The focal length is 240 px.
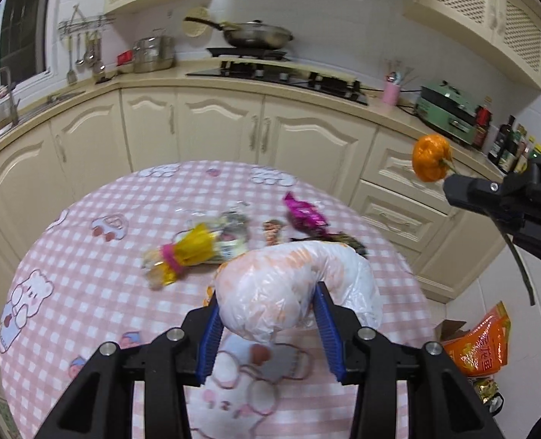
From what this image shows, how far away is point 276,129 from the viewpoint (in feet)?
2.687

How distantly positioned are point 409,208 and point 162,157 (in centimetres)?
116.6

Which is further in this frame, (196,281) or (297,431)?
(196,281)

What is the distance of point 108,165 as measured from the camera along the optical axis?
3.371ft

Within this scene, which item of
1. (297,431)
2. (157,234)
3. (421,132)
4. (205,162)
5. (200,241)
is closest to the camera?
(297,431)

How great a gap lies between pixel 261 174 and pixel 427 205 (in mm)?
718

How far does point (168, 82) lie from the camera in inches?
31.94

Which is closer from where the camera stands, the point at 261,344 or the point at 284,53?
the point at 261,344

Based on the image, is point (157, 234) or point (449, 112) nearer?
point (157, 234)

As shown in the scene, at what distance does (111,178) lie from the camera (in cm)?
108.4

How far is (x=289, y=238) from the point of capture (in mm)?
294

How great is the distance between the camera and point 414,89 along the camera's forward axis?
915 mm

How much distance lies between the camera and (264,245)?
28.5 cm

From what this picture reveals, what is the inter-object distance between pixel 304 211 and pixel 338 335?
0.228m

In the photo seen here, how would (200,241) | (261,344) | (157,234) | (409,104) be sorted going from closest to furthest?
(261,344) < (200,241) < (157,234) < (409,104)

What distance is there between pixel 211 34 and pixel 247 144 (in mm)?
906

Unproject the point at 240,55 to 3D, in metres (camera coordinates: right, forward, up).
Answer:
(-0.128, 0.839, 0.718)

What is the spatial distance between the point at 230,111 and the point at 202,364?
90.4 cm

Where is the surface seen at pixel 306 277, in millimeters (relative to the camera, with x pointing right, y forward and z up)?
(18, 112, -29)

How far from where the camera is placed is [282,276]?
0.104 m

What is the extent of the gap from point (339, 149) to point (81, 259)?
0.794m

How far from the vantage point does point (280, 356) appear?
18.5 centimetres

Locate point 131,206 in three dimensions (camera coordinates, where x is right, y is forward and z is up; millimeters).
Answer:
(-209, 309, 22)
